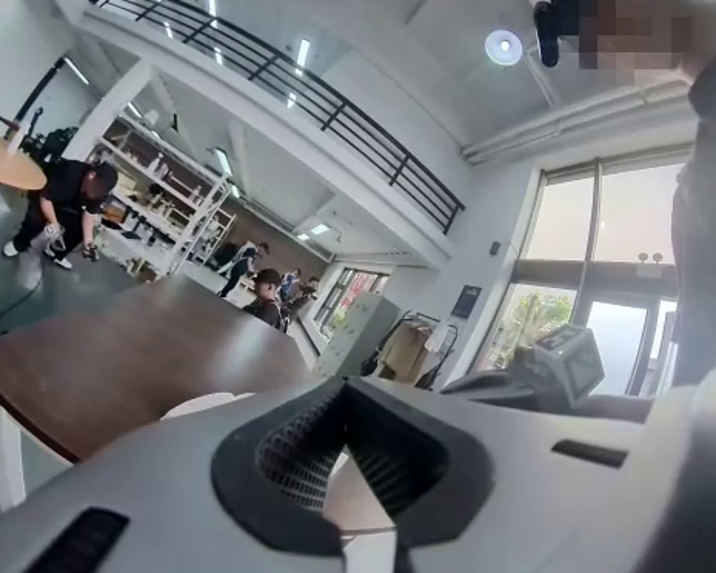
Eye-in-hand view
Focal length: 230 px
Q1. nearer the camera? the point at [299, 46] or the point at [521, 83]
A1. The point at [521, 83]

Q2. What's the z-distance of the point at [311, 120] from the camera? Round it.
A2. 2.8 m

Q3. How far from the camera would you say the point at [374, 250] is? Round it.
A3. 5.3 m

Q4. How far does the point at [311, 120] sit from the point at [299, 46]? Round it.
A4. 3.3 m

Q5. Which is the more faraway one, the point at [476, 321] or the point at [310, 308]?
A5. The point at [310, 308]

Q6. How far off is the point at [310, 308] from the point at [521, 83]? Round it.
A6. 6.8 m

Q7. At what distance from the camera does the point at [304, 82] appear? Round it.
A7. 2.6 m

Q8. Determine the distance from the point at [476, 321] to the point at [304, 82]. Round it.
A8. 4.0 m

